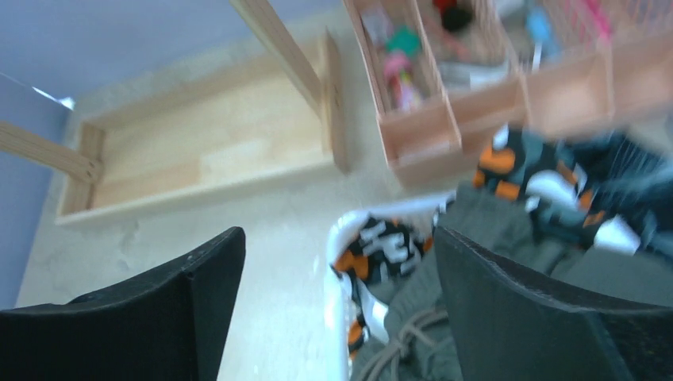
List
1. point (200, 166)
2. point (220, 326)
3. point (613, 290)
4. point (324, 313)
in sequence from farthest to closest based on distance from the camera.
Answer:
point (200, 166), point (324, 313), point (613, 290), point (220, 326)

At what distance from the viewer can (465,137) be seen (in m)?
0.398

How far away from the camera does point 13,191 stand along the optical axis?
0.749 meters

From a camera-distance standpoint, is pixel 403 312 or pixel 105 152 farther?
pixel 105 152

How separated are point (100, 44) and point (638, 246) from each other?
92.1 centimetres

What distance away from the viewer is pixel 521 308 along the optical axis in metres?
0.077

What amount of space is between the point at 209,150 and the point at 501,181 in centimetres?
49.9

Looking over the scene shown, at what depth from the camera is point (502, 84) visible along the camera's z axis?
375mm

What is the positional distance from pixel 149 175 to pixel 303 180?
1.120ft

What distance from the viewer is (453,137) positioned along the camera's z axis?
1.305 ft

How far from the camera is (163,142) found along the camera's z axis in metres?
0.669

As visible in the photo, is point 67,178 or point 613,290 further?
point 67,178

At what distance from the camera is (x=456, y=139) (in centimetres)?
38.2

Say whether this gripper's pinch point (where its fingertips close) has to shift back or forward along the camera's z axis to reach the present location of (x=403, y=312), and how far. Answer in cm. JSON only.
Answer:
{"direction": "forward", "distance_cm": 13.5}

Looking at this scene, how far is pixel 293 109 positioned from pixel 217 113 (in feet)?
0.530

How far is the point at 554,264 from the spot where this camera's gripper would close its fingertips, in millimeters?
203

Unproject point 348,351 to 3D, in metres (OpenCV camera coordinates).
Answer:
(0.005, 0.149, 0.332)

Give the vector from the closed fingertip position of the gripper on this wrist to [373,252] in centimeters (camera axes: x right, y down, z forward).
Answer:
(3.2, 4.0, 19.3)

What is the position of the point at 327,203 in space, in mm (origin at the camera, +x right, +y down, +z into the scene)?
(-23, 10, 504)

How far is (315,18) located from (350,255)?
0.488 m

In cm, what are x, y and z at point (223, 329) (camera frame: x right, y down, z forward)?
(-4.2, 4.7, 12.2)

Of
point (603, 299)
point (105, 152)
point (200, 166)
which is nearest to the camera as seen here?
point (603, 299)

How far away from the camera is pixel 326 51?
53.2 cm

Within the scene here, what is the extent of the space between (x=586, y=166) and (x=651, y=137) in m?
0.176

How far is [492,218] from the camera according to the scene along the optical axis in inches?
11.26

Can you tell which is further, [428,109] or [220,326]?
[428,109]

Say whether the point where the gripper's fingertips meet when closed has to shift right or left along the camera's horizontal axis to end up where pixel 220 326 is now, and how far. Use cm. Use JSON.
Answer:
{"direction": "left", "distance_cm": 4.1}
